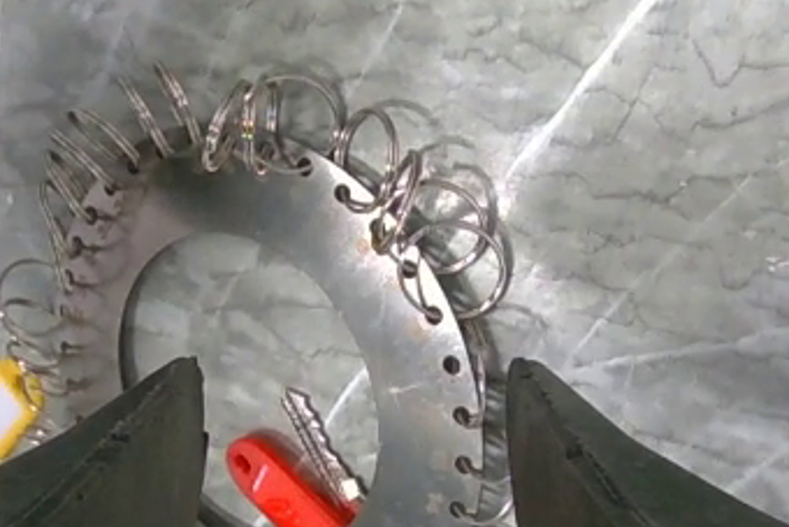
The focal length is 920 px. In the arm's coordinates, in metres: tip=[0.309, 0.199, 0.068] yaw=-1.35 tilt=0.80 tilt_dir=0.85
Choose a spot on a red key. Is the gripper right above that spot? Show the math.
Red key: at (261, 463)
Spot straight below the gripper: (496, 297)
Offset right in the image ≈ -0.063 m
Offset up in the image ≈ -0.054 m
Image right, in the arm's axes = (cos(yaw), sin(yaw)) = (cos(-1.35), sin(-1.35)) = (0.219, -0.976)
Image up, in the arm's axes = (-sin(yaw), cos(yaw)) = (0.976, 0.219)
Move = offset right · image right + offset up · image up = -0.063 · (0.219, -0.976) + (-0.054) · (0.976, 0.219) = (-0.067, 0.050) m
New position = tip + move = (0.309, 0.199) + (-0.067, 0.050) = (0.242, 0.249) m
Length of the move = √((-0.067)² + 0.050²) = 0.084 m
Lined up (within 0.02 m)? 0.084 ≥ 0.02, so no
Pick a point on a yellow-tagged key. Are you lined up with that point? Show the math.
Yellow-tagged key: at (3, 405)
Spot straight below the gripper: (496, 297)
Offset right in the image ≈ -0.170 m
Offset up in the image ≈ -0.061 m
Image right, in the arm's axes = (cos(yaw), sin(yaw)) = (cos(-1.35), sin(-1.35)) = (0.219, -0.976)
Image up, in the arm's axes = (-sin(yaw), cos(yaw)) = (0.976, 0.219)
Move = offset right · image right + offset up · image up = -0.170 · (0.219, -0.976) + (-0.061) · (0.976, 0.219) = (-0.097, 0.153) m
New position = tip + move = (0.309, 0.199) + (-0.097, 0.153) = (0.212, 0.352) m
Length of the move = √((-0.097)² + 0.153²) = 0.181 m
Lined up (within 0.02 m)? 0.181 ≥ 0.02, so no
